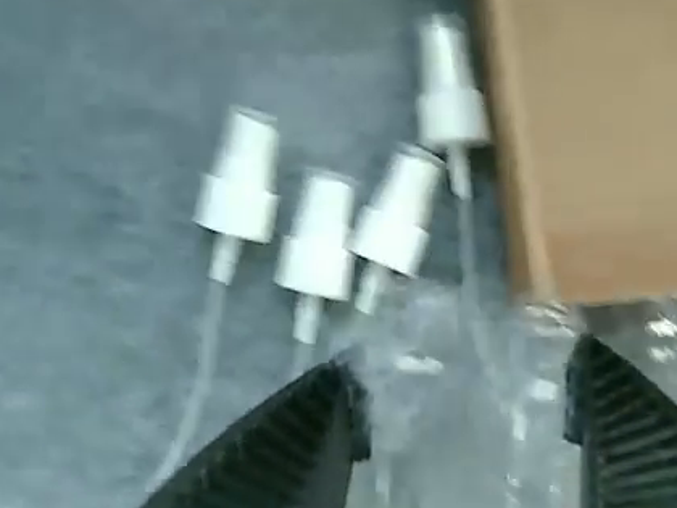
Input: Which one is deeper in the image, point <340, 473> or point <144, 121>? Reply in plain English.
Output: Probably point <144, 121>.
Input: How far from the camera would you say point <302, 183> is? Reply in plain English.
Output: Point <302, 183> sits about 25.8 centimeters away.
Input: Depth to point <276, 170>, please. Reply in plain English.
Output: 25.8 centimeters from the camera.
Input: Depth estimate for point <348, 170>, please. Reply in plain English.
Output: 25.7 centimeters.
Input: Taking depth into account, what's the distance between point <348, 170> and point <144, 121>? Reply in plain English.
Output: Around 7.1 centimeters, point to point.
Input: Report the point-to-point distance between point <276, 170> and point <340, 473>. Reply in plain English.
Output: I'd say 15.4 centimeters.
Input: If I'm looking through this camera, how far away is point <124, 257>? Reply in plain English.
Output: The camera is 26.0 centimeters from point <124, 257>.
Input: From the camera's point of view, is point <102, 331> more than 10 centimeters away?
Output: yes
